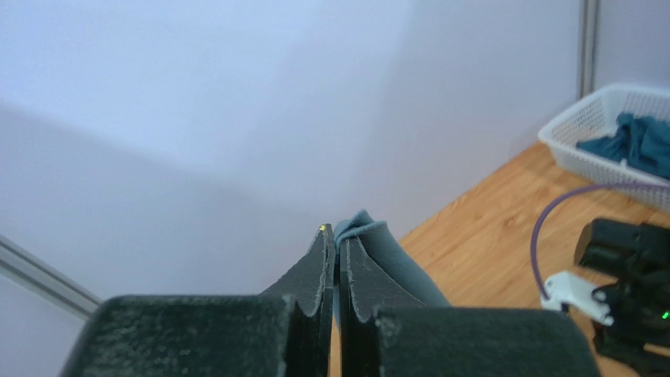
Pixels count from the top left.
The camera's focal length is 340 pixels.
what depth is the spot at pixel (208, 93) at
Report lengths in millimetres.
530 mm
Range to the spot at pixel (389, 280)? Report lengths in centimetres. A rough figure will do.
9 cm
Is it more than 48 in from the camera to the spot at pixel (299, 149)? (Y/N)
N
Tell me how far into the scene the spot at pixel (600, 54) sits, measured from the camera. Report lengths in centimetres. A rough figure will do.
83 cm
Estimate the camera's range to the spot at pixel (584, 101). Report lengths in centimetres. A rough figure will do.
83 cm
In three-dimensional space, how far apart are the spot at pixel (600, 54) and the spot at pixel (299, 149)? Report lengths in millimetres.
791 mm
